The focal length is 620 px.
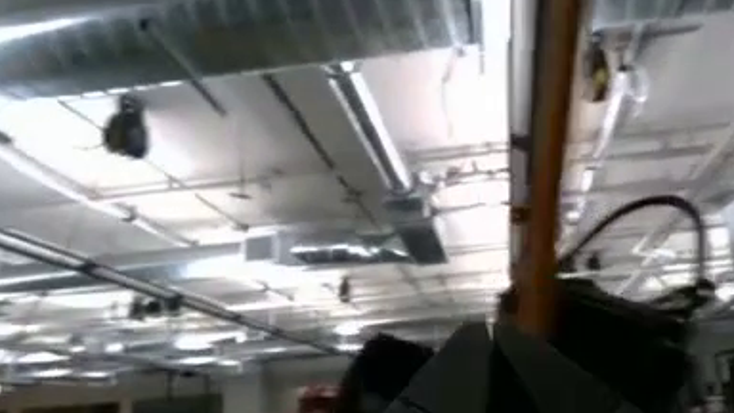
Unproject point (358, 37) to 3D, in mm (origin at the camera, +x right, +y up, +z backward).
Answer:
(-24, 655, -2478)

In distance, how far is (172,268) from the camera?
17.593ft

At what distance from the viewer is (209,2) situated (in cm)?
245.8

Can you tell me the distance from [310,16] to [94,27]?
86.5 cm

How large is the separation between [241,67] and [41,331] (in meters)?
4.148

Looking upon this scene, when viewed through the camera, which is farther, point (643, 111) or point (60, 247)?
point (60, 247)

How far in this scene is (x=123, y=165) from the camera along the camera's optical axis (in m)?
4.302

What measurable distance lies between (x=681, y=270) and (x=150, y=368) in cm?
461.6

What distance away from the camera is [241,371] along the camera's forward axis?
5.572 m

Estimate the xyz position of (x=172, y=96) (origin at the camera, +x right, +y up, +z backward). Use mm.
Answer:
(-1069, 608, -3666)

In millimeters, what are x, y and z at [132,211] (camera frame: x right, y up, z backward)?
(-1714, -46, -4833)

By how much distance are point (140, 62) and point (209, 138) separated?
139.9cm

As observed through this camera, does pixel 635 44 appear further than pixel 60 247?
No

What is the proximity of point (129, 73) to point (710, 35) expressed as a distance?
2762 millimetres

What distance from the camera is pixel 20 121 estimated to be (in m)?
3.802

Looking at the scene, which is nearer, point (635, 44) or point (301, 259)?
point (635, 44)

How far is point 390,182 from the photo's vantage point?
167.13 inches

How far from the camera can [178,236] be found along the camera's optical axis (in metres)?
5.288

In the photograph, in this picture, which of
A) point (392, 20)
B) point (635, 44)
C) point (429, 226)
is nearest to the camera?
point (392, 20)

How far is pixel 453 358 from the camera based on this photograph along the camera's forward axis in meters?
0.084

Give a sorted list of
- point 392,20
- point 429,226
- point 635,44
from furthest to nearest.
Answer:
point 429,226
point 635,44
point 392,20

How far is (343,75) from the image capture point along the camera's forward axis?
3.117m

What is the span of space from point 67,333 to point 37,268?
25.95 inches
